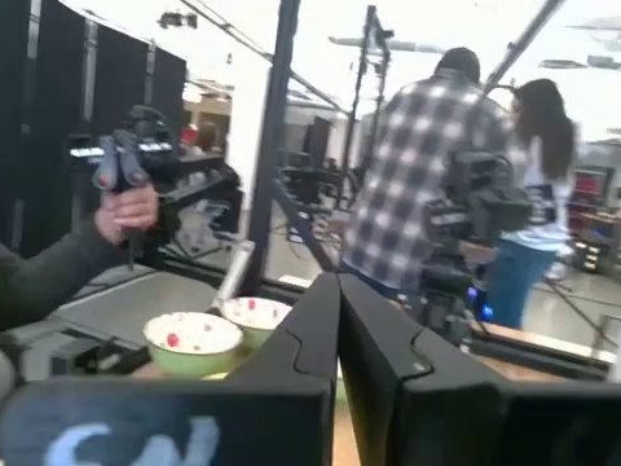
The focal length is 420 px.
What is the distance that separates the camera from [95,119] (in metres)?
2.170

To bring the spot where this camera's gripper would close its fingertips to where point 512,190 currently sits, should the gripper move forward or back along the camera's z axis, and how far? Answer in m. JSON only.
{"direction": "forward", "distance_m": 0.422}

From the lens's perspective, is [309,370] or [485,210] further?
[485,210]

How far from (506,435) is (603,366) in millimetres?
733

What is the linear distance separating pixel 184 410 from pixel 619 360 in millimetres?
628

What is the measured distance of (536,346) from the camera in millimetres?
662

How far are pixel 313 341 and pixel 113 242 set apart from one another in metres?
0.592

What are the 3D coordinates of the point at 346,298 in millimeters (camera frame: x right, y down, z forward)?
(8, 14, 92)

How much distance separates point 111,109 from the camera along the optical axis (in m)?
2.268

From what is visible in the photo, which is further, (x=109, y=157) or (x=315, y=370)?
(x=109, y=157)

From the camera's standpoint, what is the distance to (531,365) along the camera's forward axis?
0.630m

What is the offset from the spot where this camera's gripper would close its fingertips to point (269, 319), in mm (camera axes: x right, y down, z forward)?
(-64, 102, 474)

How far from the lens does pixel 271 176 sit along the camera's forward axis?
2.362ft

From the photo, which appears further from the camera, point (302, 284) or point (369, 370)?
point (302, 284)

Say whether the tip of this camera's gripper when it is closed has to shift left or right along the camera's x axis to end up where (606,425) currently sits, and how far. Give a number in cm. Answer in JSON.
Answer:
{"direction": "right", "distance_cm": 1.8}

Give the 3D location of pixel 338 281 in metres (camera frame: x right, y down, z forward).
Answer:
(0.007, 0.012, 0.102)

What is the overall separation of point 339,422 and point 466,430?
1.400 ft

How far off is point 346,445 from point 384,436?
14.75 inches

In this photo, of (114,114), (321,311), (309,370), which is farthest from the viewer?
(114,114)

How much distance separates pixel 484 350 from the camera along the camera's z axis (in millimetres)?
651

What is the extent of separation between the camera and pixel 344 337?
0.094 metres

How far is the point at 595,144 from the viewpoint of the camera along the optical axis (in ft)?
12.716

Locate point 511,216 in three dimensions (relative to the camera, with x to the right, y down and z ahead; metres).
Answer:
(0.250, -0.020, 0.529)

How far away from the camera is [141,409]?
3.4 cm

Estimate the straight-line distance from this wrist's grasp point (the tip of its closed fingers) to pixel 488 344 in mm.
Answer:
623

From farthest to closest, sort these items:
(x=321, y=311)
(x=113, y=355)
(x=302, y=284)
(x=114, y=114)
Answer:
1. (x=114, y=114)
2. (x=302, y=284)
3. (x=113, y=355)
4. (x=321, y=311)

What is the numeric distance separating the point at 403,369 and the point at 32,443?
0.152 feet
